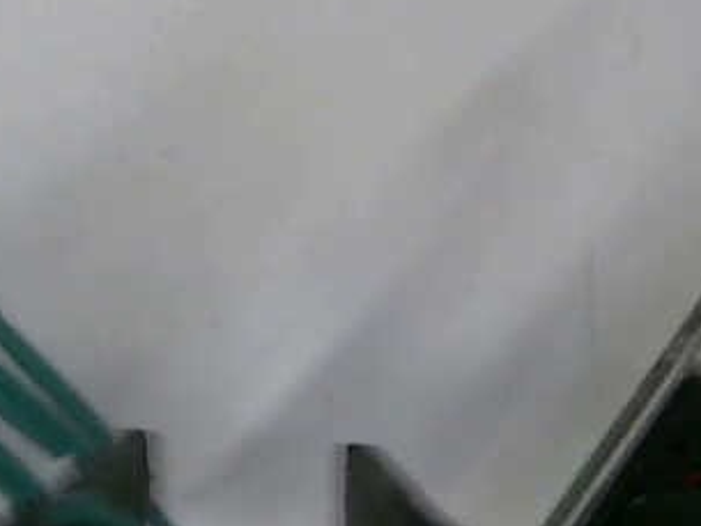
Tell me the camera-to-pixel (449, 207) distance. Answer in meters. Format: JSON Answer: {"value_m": 0.449}
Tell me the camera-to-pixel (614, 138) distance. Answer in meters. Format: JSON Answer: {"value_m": 0.532}
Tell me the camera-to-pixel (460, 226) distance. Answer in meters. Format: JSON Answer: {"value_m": 0.452}
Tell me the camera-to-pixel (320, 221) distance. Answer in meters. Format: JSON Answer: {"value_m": 0.402}
